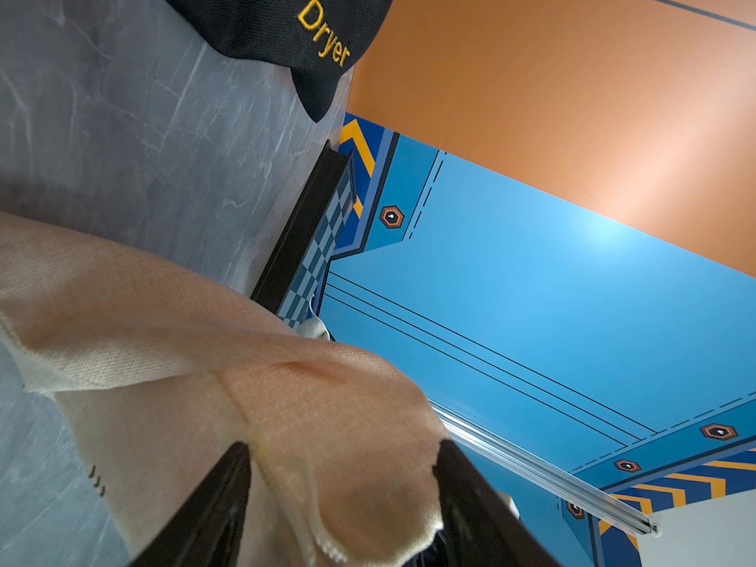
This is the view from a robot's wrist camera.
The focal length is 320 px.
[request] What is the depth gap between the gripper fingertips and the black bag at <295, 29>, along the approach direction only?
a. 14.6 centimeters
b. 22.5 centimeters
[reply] a.
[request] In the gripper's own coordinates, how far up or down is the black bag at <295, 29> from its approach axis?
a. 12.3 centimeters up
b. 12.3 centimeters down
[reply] a.
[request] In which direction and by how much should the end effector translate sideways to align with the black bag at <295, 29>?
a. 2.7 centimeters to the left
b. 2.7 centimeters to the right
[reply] a.
